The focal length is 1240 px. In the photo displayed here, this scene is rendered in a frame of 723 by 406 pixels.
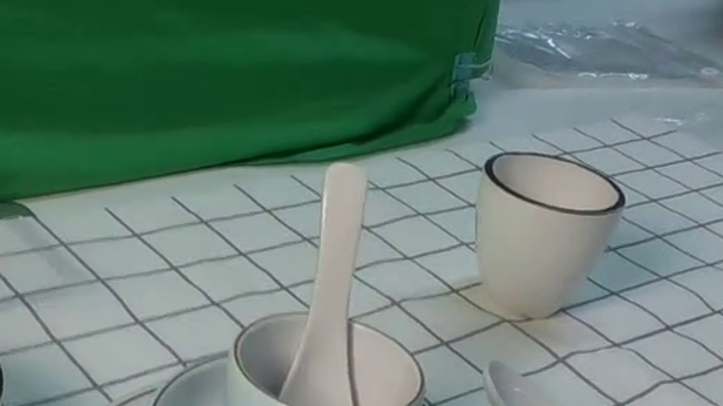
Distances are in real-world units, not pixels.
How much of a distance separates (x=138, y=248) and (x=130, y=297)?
0.05m

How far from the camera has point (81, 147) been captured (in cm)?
73.4

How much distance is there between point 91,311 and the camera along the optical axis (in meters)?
0.62

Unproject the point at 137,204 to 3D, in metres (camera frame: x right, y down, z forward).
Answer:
(-0.134, 0.001, 0.736)

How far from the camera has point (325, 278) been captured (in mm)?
483

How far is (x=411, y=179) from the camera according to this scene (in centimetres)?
85.4

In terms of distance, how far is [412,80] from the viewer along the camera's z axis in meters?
0.91

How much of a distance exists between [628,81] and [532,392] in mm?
591

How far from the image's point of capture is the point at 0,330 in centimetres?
58.9

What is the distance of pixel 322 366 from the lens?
0.48 meters

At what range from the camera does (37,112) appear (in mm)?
704

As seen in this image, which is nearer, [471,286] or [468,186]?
[471,286]

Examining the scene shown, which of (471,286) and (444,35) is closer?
(471,286)

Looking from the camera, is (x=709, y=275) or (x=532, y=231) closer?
(x=532, y=231)

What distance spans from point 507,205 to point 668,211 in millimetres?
253

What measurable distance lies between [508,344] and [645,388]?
73 millimetres

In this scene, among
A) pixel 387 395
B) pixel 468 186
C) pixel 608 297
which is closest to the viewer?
pixel 387 395

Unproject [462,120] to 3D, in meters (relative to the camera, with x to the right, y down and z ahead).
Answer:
(0.076, -0.063, 0.958)

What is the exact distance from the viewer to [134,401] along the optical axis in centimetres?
53.2

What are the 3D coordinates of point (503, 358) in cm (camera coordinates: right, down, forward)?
(7.5, 8.3, 66.6)

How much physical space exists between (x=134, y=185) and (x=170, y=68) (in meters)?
0.07

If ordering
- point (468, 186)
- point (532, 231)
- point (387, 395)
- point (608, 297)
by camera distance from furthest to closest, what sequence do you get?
point (468, 186) > point (608, 297) > point (532, 231) > point (387, 395)

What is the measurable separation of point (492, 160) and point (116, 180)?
22.7 centimetres
